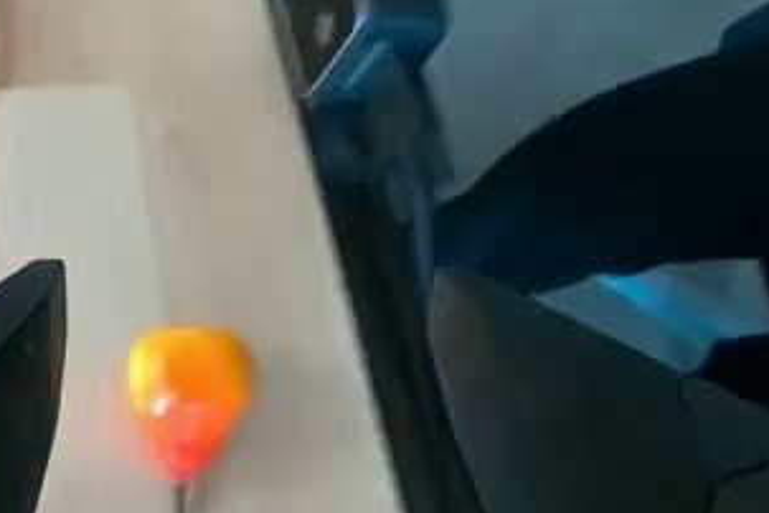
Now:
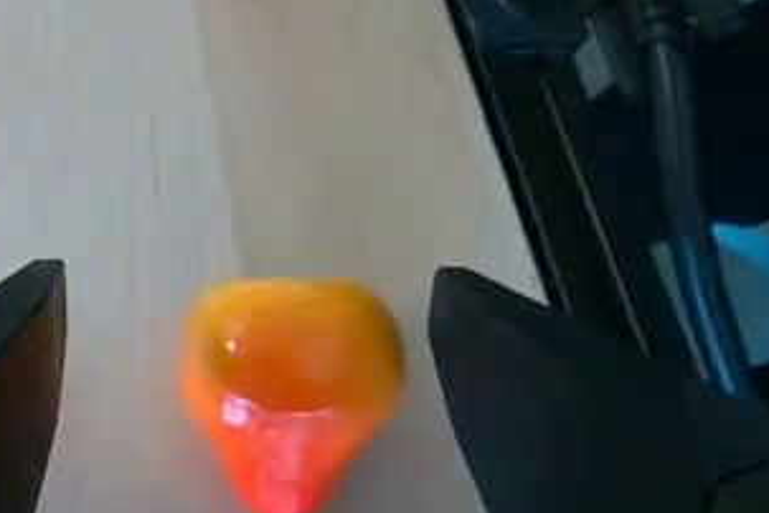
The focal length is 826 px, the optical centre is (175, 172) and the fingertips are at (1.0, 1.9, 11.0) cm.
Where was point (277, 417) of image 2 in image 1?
[183, 408]
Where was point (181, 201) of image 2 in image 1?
[129, 277]
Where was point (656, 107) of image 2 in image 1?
[413, 227]
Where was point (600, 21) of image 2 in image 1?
[389, 172]
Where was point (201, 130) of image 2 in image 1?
[142, 230]
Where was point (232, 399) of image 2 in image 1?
[156, 400]
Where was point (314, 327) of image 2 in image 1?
[204, 357]
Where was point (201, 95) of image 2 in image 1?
[142, 206]
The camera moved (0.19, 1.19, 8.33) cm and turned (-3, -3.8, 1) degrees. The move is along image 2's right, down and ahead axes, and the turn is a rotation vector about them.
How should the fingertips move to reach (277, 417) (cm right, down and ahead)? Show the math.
Match in image 1: (183, 408)
Lens distortion: small
Corrected for the turn = (183, 408) rotated by (3, 3.8, -1) degrees = (241, 362)
Disparity in y = 362 - 417 = -55 px
Pixels from centre = 362 - 172 = 190 px
Depth = (focal length · move down - pixels from centre · move ahead) / disparity = (826 · 1.19 - 190 · 8.33) / (-55) = (982.94 - 1582.7) / (-55) = -599.76 / (-55) = 10.9 cm
Right of the camera = (x - centre x) · depth / focal length = (277 - 175) · 10.9 / 826 = 1.3 cm
Down from the camera = (y - centre y) · depth / focal length = (417 - 172) · 10.9 / 826 = 3.2 cm
Offset = (right, down, depth) - fingertips = (1.3, 3.2, 10.9) - (1.0, 1.9, 11.0) = (0.3, 1.3, -0.1) cm
Would the fingertips close on that exact spot? maybe
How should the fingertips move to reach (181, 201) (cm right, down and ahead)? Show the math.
Match in image 1: (129, 277)
Lens distortion: small
Corrected for the turn = (129, 277) rotated by (3, 3.8, -1) degrees = (185, 233)
Disparity in y = 233 - 201 = 32 px
Pixels from centre = 233 - 172 = 61 px
Depth = (focal length · move down - pixels from centre · move ahead) / disparity = (826 · 1.19 - 61 · 8.33) / 32 = (982.94 - 508.13) / 32 = 474.81 / 32 = 14.8 cm
Right of the camera = (x - centre x) · depth / focal length = (181 - 175) · 14.8 / 826 = 0.1 cm
Down from the camera = (y - centre y) · depth / focal length = (201 - 172) · 14.8 / 826 = 0.5 cm
Offset = (right, down, depth) - fingertips = (0.1, 0.5, 14.8) - (1.0, 1.9, 11.0) = (-0.9, -1.4, 3.8) cm
Would the fingertips close on that exact spot? no
